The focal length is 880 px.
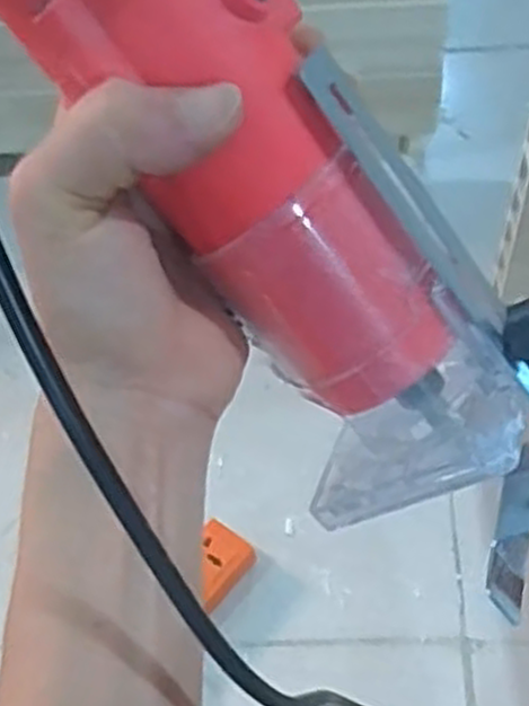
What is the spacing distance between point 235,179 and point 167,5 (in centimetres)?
5.0

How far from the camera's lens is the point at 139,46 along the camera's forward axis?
0.837 feet

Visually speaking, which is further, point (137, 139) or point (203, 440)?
point (203, 440)

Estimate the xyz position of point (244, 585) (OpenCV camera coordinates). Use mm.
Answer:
(-19, 218, 806)

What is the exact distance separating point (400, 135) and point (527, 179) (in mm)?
416

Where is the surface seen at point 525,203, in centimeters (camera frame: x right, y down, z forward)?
(21.7, -12.2, 74.8)

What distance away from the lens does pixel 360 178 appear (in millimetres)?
278

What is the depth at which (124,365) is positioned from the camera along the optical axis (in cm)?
27.3

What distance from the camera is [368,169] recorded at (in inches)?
11.03

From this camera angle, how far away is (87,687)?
0.838ft

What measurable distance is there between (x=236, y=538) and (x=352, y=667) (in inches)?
6.15

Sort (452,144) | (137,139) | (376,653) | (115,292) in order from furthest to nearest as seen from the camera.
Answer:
1. (452,144)
2. (376,653)
3. (115,292)
4. (137,139)

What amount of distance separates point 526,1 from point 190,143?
1.265 metres

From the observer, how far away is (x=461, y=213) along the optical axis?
114.0 centimetres

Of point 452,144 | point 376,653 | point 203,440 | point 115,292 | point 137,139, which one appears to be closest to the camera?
point 137,139

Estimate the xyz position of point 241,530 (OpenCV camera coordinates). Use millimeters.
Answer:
(-22, 173, 846)

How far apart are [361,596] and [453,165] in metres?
0.631

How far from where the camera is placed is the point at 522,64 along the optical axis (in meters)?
1.210

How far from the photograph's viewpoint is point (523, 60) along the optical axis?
1.209 m

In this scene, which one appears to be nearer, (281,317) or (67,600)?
(67,600)

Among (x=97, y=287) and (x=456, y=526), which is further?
(x=456, y=526)

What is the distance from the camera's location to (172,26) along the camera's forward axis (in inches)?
10.08
